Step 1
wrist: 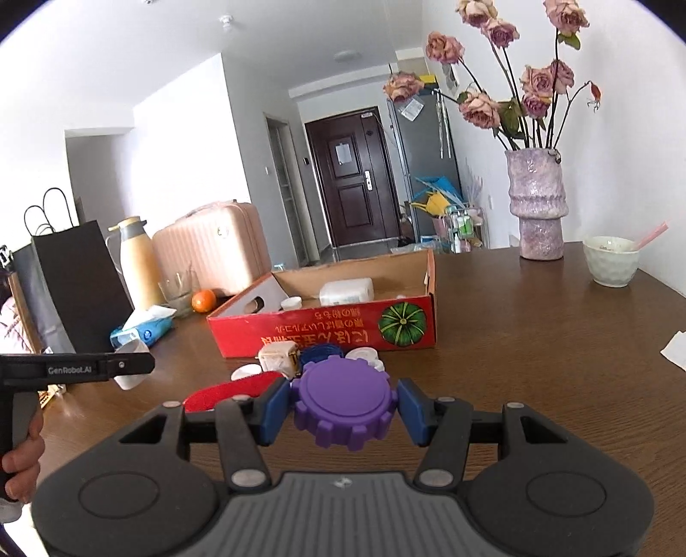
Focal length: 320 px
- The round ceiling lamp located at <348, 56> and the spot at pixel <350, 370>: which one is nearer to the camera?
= spot at pixel <350, 370>
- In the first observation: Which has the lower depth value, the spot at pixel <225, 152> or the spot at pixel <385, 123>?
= spot at pixel <225, 152>
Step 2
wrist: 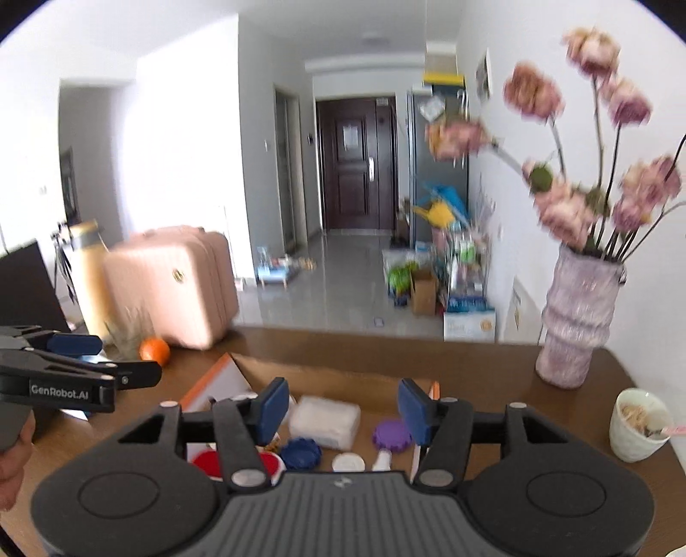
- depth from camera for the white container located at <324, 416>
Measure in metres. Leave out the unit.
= 0.41
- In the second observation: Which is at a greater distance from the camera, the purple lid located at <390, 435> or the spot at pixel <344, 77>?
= spot at pixel <344, 77>
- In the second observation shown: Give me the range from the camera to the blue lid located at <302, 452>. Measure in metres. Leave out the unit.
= 0.38
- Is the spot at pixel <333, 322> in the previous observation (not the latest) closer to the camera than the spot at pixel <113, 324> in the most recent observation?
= yes
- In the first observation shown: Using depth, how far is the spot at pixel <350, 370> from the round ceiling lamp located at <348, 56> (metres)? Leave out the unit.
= 4.29
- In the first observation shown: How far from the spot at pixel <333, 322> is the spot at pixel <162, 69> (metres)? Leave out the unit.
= 3.40
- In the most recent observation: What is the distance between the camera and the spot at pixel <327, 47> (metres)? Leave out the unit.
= 2.94
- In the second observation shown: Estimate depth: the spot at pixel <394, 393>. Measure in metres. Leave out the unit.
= 0.43
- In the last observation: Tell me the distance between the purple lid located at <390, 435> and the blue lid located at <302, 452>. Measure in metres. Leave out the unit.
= 0.12
